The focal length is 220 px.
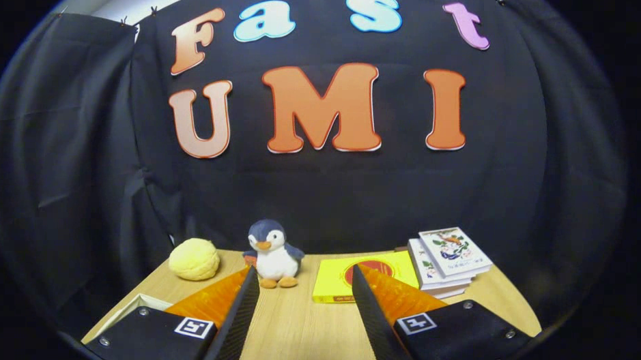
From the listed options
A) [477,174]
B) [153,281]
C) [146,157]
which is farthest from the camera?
[146,157]

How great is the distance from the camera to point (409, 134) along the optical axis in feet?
2.233

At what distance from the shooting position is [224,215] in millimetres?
889

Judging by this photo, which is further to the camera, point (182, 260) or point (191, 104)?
point (191, 104)

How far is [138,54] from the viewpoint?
0.737 metres

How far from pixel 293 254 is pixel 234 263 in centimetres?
26.0

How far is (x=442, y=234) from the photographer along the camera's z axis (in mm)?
617

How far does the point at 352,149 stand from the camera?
0.717 meters

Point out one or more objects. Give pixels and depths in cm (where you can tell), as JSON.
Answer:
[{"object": "red disc", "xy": [383, 268]}, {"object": "round yellow knitted ball", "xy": [193, 258], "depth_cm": 55.1}, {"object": "small blue-and-white plush penguin", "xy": [274, 253], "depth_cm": 58.2}]

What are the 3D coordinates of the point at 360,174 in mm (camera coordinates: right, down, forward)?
(134, -22, 735)

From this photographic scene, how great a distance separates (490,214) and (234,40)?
1279 millimetres

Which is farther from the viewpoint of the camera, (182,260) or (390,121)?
(390,121)

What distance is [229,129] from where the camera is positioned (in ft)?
2.520

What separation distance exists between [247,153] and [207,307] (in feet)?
2.463

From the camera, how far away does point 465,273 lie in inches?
16.78

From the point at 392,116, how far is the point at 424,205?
1.207 ft

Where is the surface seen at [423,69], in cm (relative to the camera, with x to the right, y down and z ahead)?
(36.0, -43.0, 61.9)

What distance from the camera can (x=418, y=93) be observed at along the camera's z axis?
0.642m
